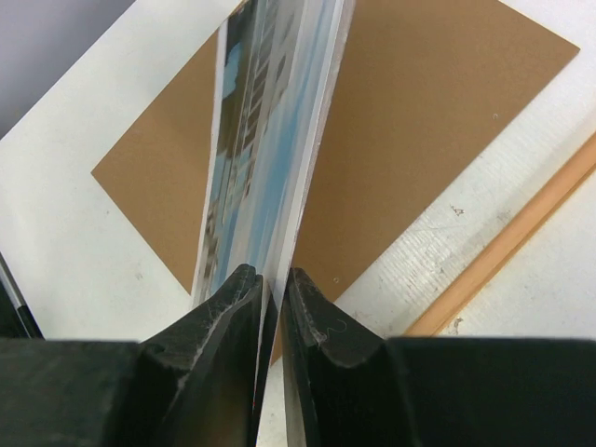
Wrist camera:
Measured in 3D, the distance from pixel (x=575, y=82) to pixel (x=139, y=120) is 43.2 cm.
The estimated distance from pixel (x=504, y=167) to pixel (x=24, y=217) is 53.0 cm.
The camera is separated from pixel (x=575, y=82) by 35.3 cm.
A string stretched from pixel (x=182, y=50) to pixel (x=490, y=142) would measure 34.1 cm.
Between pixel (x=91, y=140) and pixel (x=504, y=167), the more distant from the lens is pixel (x=91, y=140).
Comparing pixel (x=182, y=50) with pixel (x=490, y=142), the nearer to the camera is pixel (x=490, y=142).
